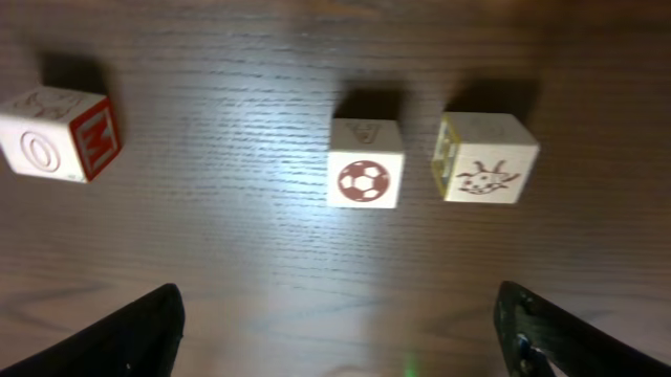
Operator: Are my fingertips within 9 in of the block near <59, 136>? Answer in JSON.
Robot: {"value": true}
